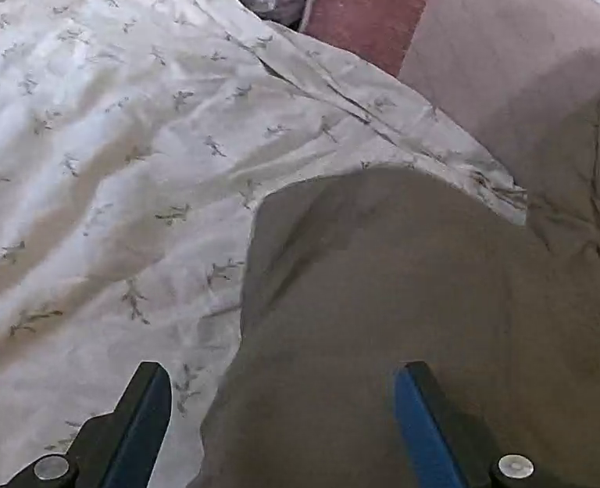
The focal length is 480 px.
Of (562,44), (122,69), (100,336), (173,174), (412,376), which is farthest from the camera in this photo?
(562,44)

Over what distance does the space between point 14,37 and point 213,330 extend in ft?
1.001

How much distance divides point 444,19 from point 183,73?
239 mm

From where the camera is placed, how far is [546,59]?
0.389 m

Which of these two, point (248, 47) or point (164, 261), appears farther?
point (248, 47)

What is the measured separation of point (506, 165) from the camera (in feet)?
1.422

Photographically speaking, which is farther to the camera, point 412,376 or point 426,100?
point 426,100

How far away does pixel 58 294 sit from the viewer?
0.206m

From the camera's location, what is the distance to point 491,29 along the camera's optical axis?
0.390 m

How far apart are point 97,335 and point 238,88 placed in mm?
244

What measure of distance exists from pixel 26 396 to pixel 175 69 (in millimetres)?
275

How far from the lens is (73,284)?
0.213 meters

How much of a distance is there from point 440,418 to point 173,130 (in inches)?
10.96

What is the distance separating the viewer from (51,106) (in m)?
0.290

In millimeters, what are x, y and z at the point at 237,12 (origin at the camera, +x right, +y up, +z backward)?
(-56, 211, -400)

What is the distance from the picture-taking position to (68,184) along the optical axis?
9.89 inches

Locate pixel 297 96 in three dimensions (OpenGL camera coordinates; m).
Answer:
(-0.002, 0.126, -0.399)

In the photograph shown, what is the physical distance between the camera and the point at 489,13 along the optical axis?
15.33 inches

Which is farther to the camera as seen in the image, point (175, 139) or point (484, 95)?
point (484, 95)

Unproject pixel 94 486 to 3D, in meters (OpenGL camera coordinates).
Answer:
(-0.034, -0.041, -0.068)

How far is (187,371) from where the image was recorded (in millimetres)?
210

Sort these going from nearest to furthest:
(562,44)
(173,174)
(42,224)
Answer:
1. (42,224)
2. (173,174)
3. (562,44)

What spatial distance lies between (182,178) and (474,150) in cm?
28.1
